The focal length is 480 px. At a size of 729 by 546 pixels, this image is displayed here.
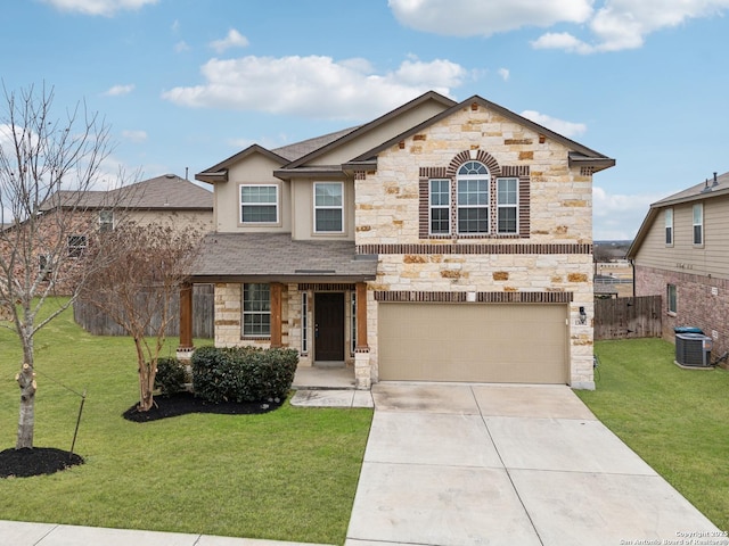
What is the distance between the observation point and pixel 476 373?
12.3 meters

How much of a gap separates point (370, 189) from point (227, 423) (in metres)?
6.51

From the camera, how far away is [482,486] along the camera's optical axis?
21.4 ft

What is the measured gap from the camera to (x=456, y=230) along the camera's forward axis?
39.7ft

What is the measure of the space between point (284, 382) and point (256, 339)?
3395mm

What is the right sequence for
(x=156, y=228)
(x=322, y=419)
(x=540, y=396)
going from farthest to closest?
(x=156, y=228)
(x=540, y=396)
(x=322, y=419)

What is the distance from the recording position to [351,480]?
654 centimetres

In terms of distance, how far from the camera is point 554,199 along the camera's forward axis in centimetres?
1180

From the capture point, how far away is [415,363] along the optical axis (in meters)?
12.4

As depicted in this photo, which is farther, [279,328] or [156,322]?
[156,322]

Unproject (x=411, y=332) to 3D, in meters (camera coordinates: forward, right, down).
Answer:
(12.43, 1.22, 1.54)

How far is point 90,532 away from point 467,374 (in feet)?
29.6

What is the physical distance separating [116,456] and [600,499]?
685 centimetres

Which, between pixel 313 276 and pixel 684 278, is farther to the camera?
pixel 684 278

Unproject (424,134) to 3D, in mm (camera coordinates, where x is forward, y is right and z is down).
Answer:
(12078, 1498, -3467)

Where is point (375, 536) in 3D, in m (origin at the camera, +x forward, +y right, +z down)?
(5.21, 0.12, 2.85)

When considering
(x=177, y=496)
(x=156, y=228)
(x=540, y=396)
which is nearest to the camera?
(x=177, y=496)

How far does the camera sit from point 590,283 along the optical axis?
11.8 metres

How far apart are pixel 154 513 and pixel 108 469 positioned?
171cm

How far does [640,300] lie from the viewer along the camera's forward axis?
1822cm

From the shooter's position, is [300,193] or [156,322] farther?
[156,322]

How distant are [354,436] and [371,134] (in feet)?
28.7

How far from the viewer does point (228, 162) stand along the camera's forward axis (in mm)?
14000
